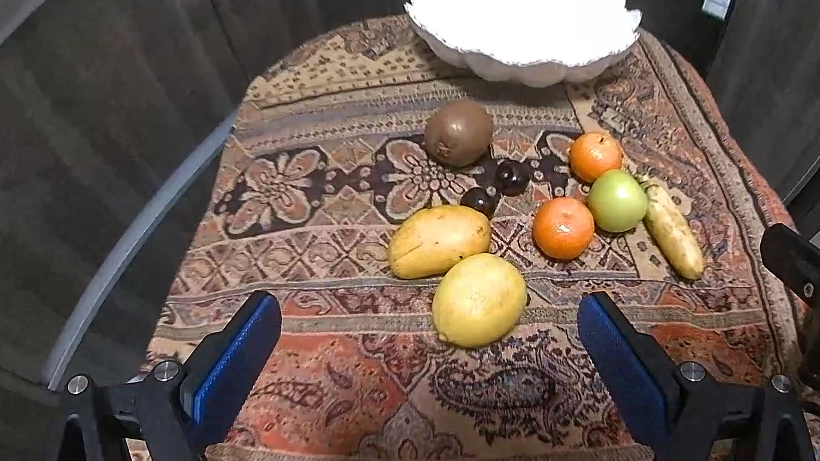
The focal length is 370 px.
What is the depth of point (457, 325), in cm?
20.7
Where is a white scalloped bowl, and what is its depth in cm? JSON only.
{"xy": [538, 24], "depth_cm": 44.6}
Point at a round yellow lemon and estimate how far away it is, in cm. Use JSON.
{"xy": [481, 297], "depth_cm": 20.9}
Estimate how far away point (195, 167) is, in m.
0.46
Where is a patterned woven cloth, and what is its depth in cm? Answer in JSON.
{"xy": [374, 441], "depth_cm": 19.6}
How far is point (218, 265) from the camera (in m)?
0.28
